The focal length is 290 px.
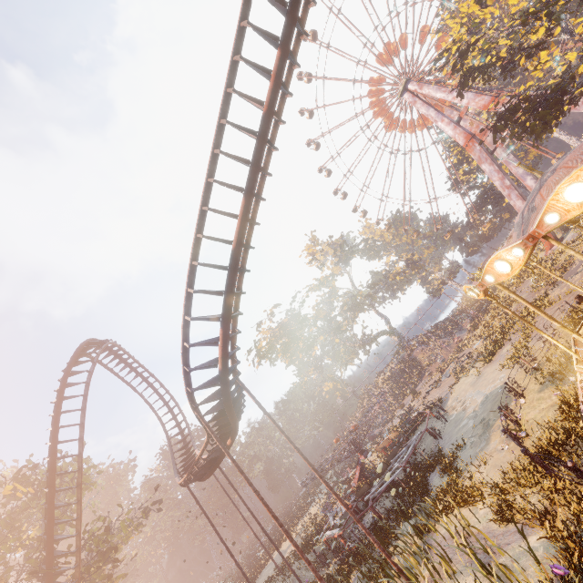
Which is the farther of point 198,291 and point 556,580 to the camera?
point 198,291

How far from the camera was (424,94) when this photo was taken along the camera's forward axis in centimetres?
4184

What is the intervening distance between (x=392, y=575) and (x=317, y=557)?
10.4 metres

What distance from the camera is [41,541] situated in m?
19.2

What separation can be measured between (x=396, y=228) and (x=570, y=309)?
6632cm

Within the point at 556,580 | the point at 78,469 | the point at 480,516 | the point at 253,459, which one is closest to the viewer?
the point at 556,580

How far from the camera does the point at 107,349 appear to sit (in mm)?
26250

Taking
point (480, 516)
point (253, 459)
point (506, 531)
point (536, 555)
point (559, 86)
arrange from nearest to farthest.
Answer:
point (536, 555)
point (506, 531)
point (480, 516)
point (559, 86)
point (253, 459)

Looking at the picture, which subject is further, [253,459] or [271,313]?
[253,459]

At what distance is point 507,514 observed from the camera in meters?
9.16

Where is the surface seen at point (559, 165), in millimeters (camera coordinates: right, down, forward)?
(7212, -3391, 7836)

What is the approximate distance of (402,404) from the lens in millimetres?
40219

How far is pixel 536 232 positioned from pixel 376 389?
51.3 meters

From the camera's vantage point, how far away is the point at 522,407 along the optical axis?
12773 mm

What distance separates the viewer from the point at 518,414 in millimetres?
12625

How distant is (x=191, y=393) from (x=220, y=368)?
1.43m

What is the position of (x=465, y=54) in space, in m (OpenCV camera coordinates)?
(13.73, -18.77, 23.06)

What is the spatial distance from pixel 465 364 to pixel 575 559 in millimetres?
25530

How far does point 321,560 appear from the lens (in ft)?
64.5

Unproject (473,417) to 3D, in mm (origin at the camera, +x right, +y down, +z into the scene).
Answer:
(10394, 7216, 16672)

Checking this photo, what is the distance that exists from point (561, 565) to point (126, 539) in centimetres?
3079

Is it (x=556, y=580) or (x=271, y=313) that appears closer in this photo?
(x=556, y=580)

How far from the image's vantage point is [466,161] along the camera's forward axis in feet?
161
